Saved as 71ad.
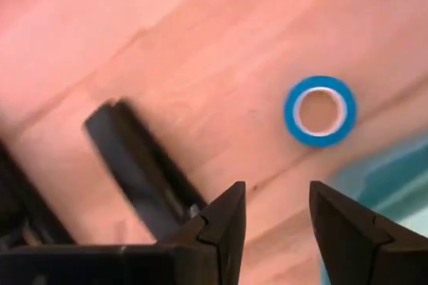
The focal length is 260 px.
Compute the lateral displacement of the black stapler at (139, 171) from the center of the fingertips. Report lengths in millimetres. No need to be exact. 110 mm left
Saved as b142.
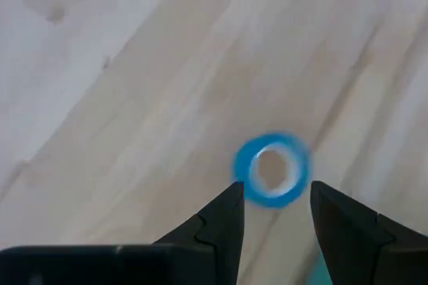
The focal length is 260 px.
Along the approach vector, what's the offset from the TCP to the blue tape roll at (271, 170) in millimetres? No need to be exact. around 108 mm
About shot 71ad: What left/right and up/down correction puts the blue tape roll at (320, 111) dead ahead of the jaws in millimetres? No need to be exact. 51 mm right / 5 mm up
